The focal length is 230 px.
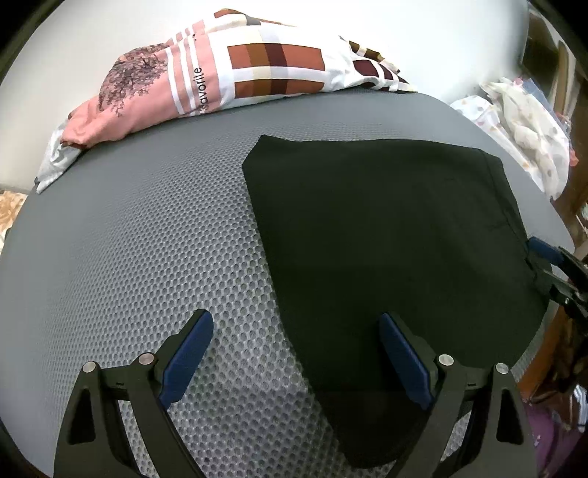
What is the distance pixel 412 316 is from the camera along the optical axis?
0.11 m

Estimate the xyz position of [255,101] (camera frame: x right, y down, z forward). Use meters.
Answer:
(-0.063, -0.244, 0.313)

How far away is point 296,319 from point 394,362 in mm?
60

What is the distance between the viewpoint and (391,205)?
0.15 m

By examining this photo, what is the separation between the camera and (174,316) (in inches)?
5.10

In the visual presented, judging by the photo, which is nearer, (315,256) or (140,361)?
(140,361)

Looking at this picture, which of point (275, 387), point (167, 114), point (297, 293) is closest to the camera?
point (275, 387)

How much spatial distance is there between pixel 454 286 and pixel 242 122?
0.32 m

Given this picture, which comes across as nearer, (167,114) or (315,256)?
(315,256)

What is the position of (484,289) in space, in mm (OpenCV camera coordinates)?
(134, 28, 115)

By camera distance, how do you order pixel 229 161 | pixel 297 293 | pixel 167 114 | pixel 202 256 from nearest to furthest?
pixel 297 293
pixel 202 256
pixel 229 161
pixel 167 114

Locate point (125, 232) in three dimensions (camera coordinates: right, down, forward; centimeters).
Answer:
(-15.8, -1.6, 16.8)

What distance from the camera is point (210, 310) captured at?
13.4cm

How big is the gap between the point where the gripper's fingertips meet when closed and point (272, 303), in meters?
0.01

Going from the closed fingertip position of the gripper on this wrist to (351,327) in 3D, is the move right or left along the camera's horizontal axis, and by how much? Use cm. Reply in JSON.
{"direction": "right", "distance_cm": 3.2}

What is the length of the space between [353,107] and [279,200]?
28.9 cm

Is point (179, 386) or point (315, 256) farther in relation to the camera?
point (315, 256)

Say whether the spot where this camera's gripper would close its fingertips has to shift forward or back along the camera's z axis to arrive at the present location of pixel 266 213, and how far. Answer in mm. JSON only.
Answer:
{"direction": "forward", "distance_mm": 31}

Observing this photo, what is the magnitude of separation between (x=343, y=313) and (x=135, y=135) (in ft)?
1.41

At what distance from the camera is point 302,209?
0.15 metres

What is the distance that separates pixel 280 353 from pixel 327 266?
0.193 feet

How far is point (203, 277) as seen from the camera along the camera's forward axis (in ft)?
0.48

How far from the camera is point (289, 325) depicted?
0.13 metres

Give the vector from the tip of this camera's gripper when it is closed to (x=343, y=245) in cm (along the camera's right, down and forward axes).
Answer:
(3.1, -3.7, 0.9)

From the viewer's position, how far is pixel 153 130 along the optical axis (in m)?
0.29

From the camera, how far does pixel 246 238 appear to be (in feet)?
0.55

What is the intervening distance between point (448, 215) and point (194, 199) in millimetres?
219
